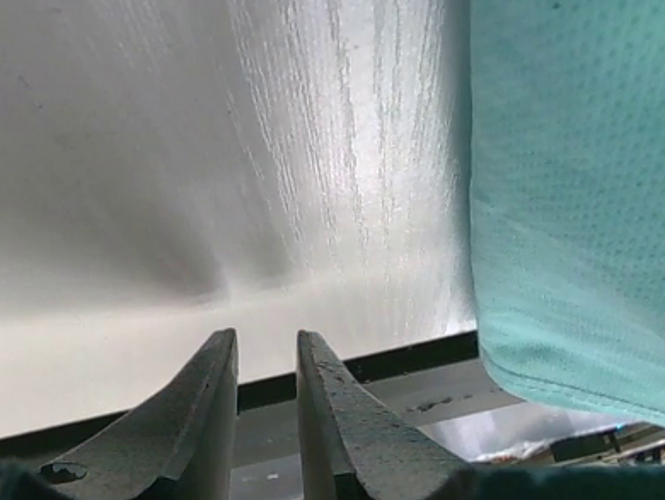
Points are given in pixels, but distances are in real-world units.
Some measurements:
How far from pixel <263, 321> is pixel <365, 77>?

3.7in.

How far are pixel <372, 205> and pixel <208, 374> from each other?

1.6in.

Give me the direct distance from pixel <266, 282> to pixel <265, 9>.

3.1in.

